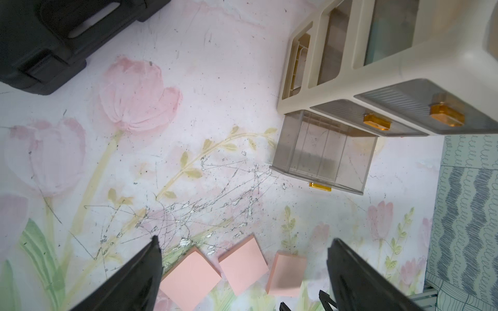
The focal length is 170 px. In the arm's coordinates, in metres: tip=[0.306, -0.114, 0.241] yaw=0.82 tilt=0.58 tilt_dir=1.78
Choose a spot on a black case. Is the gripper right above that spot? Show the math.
Black case: pixel (42, 57)
Spot straight below the gripper: (200, 181)
Offset right in the image ~ -0.173 m
Offset up in the image ~ 0.146 m
Image right, in the arm's axes = (cos(yaw), sin(yaw)) = (cos(0.82), sin(0.82)) = (0.682, 0.731)
Image up, in the arm's axes = (-sin(yaw), cos(yaw)) = (-0.731, 0.682)
Move = offset right * image right + offset up * image up = -0.173 * (0.682, 0.731) + 0.146 * (-0.731, 0.682) = (-0.225, -0.027) m
Target = tip + move = (0.306, -0.114) + (-0.225, -0.027) = (0.081, -0.141) m
Distance to move = sqrt((-0.225)**2 + (-0.027)**2) = 0.227 m
Lined up (within 0.02 m)? 0.227 >= 0.02, so no
